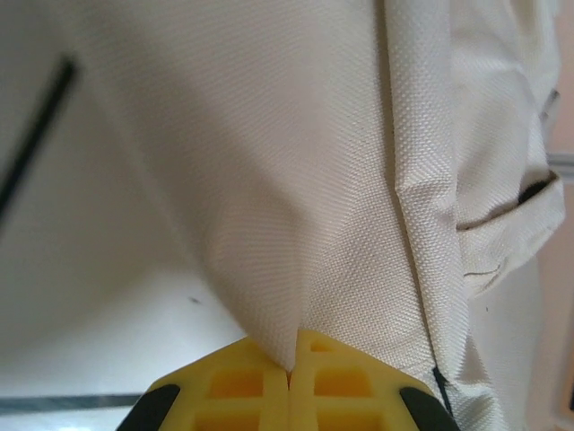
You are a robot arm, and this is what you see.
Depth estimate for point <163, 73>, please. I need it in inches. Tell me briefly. Relative to the camera, point <163, 73> sits at a depth of 3.3 in.
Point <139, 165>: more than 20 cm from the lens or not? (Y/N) N
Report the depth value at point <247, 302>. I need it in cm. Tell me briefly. The camera sees point <247, 302> at a depth of 7.9 cm.
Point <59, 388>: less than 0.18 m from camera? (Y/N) Y
